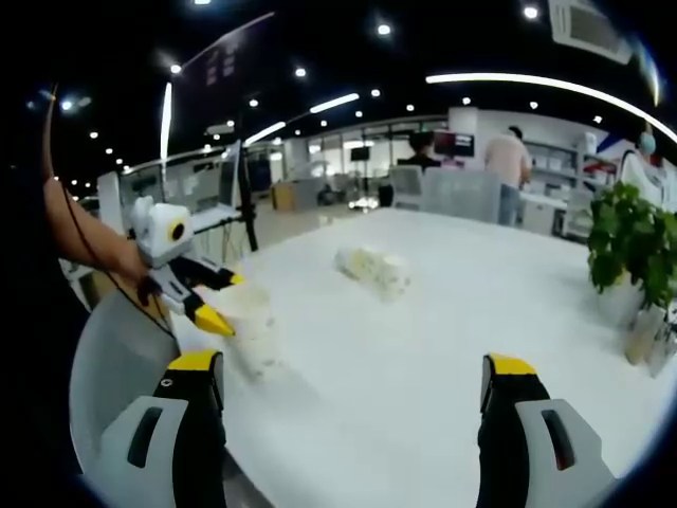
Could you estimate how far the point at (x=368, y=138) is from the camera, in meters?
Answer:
5.519 meters
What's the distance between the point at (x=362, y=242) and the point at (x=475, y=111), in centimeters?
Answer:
509.1 centimeters
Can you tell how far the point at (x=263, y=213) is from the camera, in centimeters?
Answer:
582.3 centimeters
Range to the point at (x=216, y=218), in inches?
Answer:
25.2 inches
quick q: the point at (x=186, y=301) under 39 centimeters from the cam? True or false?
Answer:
True
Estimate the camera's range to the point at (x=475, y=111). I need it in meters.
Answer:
3.598 meters
